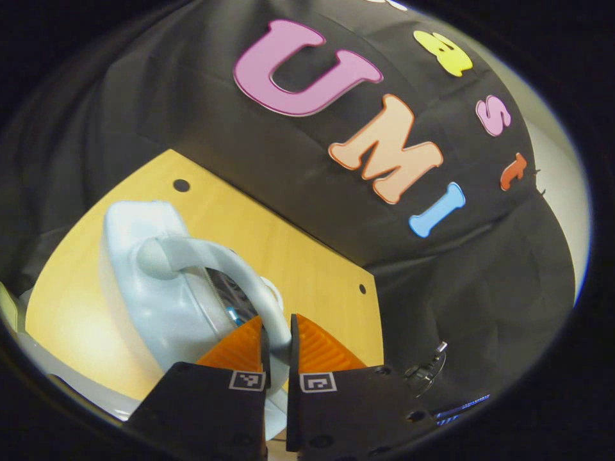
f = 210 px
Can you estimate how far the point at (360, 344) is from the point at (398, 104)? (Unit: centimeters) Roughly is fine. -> 84 cm
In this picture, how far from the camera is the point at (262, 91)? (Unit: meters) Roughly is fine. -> 0.37 m
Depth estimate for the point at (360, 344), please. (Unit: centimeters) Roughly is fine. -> 63 cm
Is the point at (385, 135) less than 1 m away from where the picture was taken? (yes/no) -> yes
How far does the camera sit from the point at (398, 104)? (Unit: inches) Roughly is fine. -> 14 in
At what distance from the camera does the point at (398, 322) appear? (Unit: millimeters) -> 790 mm
